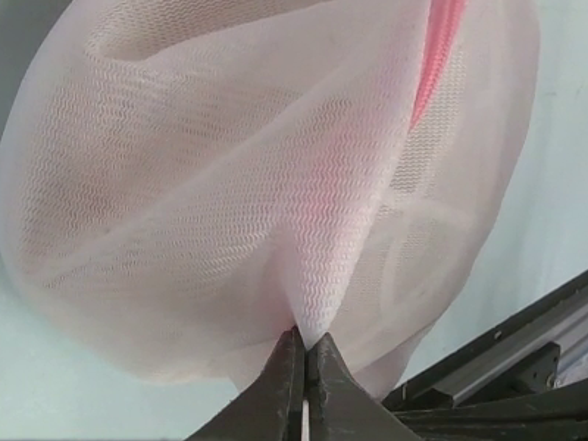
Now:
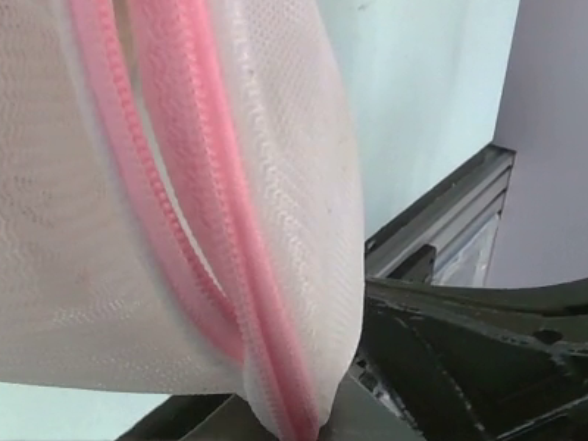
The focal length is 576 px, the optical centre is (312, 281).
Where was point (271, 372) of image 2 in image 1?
moved
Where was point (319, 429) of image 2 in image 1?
on the gripper
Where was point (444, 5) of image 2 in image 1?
[573, 124]
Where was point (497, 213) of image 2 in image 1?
out of view
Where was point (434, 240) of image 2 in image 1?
[558, 339]
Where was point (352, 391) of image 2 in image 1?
on the gripper
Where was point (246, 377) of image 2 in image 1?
moved
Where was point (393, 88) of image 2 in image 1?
[525, 192]
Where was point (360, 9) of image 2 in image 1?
hidden
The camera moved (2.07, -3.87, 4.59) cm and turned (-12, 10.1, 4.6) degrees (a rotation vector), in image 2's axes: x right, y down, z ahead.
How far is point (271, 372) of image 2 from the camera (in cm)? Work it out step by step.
Match in image 1: it moved, so can't triangulate
Depth ≈ 8.2 cm
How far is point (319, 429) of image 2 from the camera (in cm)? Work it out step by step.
Match in image 1: it moves with the camera, so can't triangulate
Depth ≈ 8.6 cm
